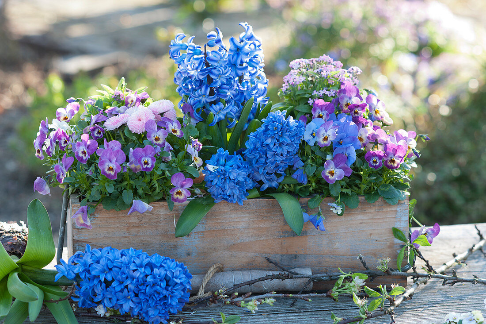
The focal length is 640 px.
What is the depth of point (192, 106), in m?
0.819
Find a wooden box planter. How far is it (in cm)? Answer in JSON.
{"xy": [252, 236], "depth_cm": 81.2}
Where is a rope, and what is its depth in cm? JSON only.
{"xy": [206, 280], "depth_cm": 78.4}
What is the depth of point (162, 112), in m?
0.794
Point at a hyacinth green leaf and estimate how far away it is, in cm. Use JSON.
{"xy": [38, 237], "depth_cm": 75.6}
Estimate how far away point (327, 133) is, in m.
0.784
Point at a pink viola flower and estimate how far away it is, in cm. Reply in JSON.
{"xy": [111, 163], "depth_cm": 74.0}
